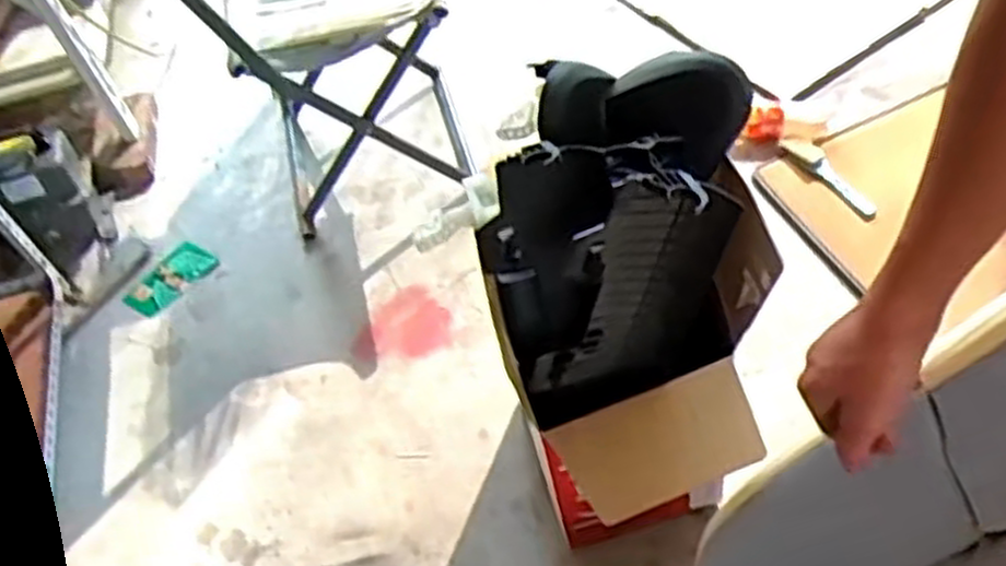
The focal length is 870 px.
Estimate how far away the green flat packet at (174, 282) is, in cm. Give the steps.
Opposite edges: (133, 310), (206, 249)
Physical size: about 16.0 cm
Apparent size = sqrt((206 - 133)^2 + (310 - 249)^2) = 95 px
Depth = focal length * physical size / apparent size = 870 * 16.0 / 95 = 146.5 cm
